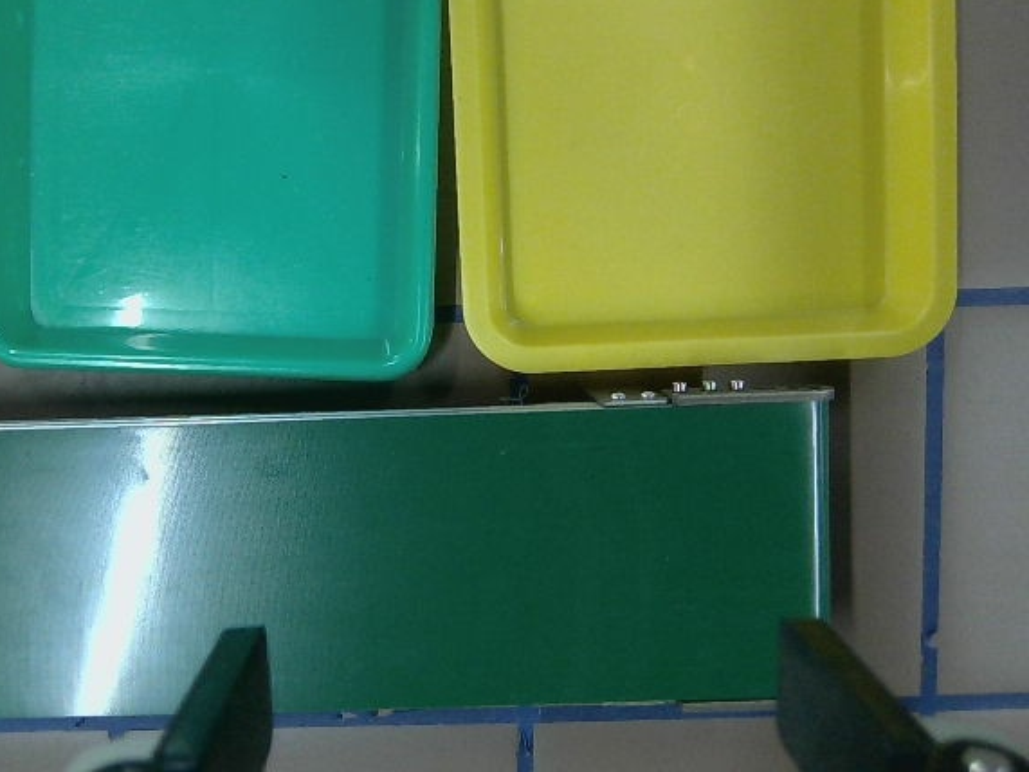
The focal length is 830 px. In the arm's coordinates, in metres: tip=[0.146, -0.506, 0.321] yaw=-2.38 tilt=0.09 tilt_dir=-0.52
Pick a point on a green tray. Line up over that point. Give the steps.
Green tray: at (206, 82)
Going straight down, the gripper lands at: (495, 451)
Gap right in the image ≈ -0.158 m
Gap up in the image ≈ 0.203 m
Image right, in the arm's axes = (cos(yaw), sin(yaw)) = (cos(-2.38), sin(-2.38)) = (-0.724, -0.690)
Image up, in the arm's axes = (-sin(yaw), cos(yaw)) = (0.690, -0.724)
Move = gap right · image right + gap up · image up = -0.158 · (-0.724, -0.690) + 0.203 · (0.690, -0.724) = (0.254, -0.038) m
Goal = tip + move = (0.146, -0.506) + (0.254, -0.038) = (0.400, -0.544) m
Length of the move = √(0.254² + (-0.038)²) = 0.257 m
Lined up before moving (within 0.02 m)? 0.257 ≥ 0.02, so no
